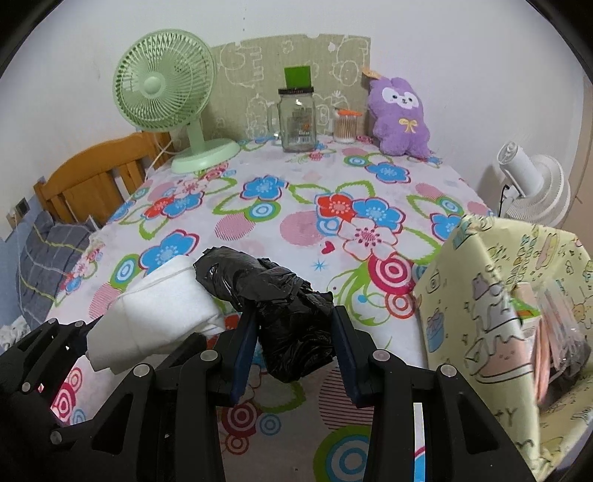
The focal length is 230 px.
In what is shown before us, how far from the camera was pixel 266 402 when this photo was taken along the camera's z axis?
5.17 inches

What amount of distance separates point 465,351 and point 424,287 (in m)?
0.07

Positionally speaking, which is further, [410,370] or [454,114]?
[454,114]

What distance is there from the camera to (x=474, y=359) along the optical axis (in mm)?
77

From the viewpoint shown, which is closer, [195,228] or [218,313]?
[218,313]

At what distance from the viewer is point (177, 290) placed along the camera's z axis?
11.8 centimetres

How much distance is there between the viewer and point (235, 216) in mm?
298

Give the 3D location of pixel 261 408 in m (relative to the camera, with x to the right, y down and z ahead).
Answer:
(-0.025, 0.116, 0.128)

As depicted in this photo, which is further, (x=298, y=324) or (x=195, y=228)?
(x=195, y=228)

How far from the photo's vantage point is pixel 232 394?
0.199 ft

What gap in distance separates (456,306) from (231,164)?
0.45 meters

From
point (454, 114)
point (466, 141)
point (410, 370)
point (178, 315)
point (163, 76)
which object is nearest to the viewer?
point (410, 370)

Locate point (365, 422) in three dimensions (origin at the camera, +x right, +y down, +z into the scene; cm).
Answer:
(4.7, 12.2, 11.4)

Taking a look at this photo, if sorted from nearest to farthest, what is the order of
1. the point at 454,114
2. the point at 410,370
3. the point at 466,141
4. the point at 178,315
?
the point at 410,370, the point at 178,315, the point at 454,114, the point at 466,141

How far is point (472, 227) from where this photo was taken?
10.5cm

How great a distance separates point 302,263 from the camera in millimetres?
228

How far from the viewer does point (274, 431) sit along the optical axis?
0.12 m

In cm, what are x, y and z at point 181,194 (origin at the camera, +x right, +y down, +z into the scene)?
(-20.3, -8.4, 36.7)

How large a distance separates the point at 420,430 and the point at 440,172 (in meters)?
0.44

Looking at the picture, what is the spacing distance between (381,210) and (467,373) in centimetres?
23.6

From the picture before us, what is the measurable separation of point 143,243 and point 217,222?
11.7cm

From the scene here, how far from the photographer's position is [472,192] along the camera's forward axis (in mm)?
330

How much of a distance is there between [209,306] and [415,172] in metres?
0.41
